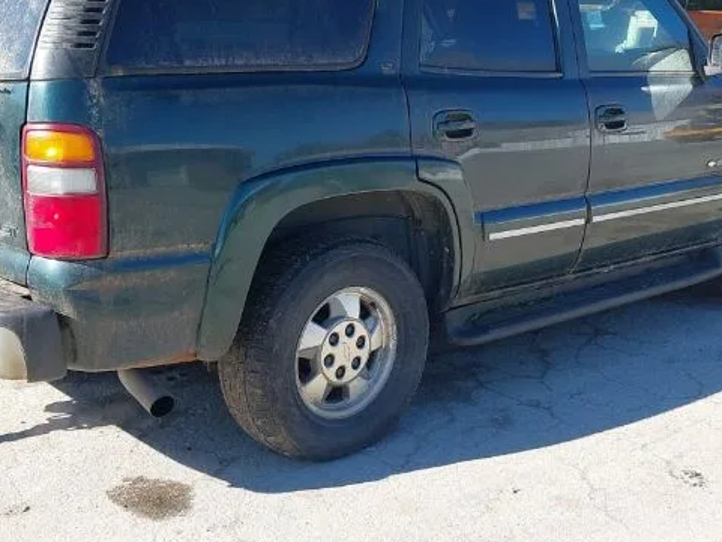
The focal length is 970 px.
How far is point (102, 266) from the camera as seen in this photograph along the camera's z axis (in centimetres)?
294

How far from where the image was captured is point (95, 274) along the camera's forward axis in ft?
9.63

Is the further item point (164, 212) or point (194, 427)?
point (194, 427)

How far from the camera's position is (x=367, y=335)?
369cm

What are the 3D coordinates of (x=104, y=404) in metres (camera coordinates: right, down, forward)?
(-1.06, 0.55, 4.09)

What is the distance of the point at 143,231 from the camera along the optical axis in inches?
117

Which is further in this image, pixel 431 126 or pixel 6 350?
pixel 431 126

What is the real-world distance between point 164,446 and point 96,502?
45cm

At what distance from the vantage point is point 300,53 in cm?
332

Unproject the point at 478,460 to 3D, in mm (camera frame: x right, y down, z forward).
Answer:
(441, 709, 3742)

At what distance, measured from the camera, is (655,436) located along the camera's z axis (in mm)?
3985

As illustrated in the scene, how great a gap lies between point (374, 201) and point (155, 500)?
131 centimetres

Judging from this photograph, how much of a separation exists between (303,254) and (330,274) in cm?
12

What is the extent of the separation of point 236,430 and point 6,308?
1.23 m

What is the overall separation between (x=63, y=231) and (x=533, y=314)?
7.16 feet

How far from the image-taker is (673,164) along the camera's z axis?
4.72 meters

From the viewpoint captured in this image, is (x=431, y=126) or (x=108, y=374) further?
(x=108, y=374)

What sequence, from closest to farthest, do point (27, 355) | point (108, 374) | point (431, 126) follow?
point (27, 355) < point (431, 126) < point (108, 374)

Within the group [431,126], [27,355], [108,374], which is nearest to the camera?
[27,355]

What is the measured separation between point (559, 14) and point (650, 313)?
6.73 ft

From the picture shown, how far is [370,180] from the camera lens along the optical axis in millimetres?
3433

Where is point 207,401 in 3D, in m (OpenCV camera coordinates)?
(-0.64, 0.54, 4.13)

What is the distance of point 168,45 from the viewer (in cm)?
299
